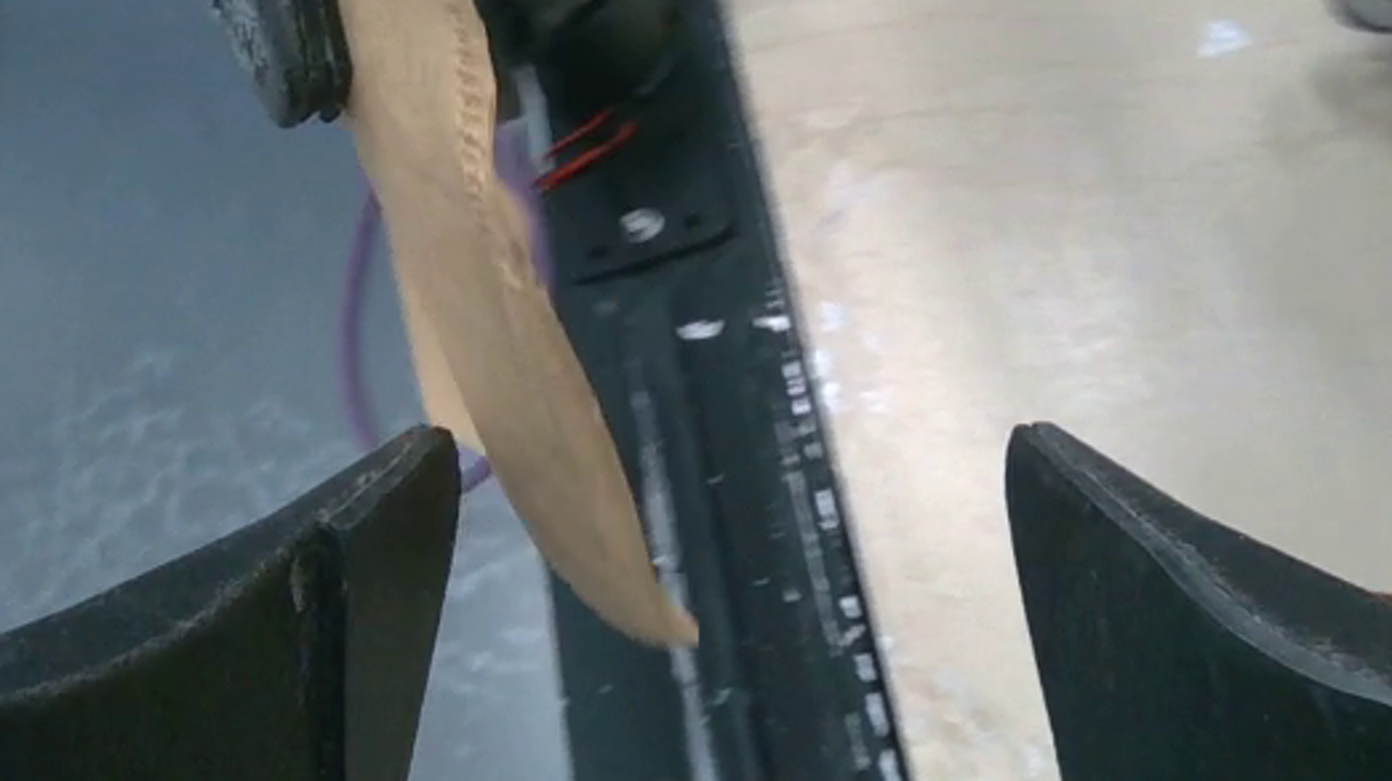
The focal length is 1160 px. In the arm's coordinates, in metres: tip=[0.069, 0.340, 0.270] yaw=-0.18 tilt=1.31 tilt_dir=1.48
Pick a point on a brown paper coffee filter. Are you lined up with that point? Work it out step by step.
Brown paper coffee filter: at (497, 361)
Going straight down, the gripper lands at: (983, 667)
Offset right in the picture: about -0.013 m
Offset up in the picture: about 0.000 m
Picture right, in the arm's axes = (cos(yaw), sin(yaw)) = (cos(-0.18), sin(-0.18)) = (0.984, -0.179)
Picture up, in the arm's axes = (-sin(yaw), cos(yaw)) = (0.179, 0.984)
Move = offset right * picture right + offset up * picture up = -0.013 * (0.984, -0.179) + 0.000 * (0.179, 0.984) = (-0.013, 0.002) m
Target = tip + move = (0.069, 0.340) + (-0.013, 0.002) = (0.056, 0.342) m
Distance to move = sqrt((-0.013)^2 + 0.002^2) = 0.013 m
Lined up (within 0.02 m)? 0.013 < 0.02, so yes
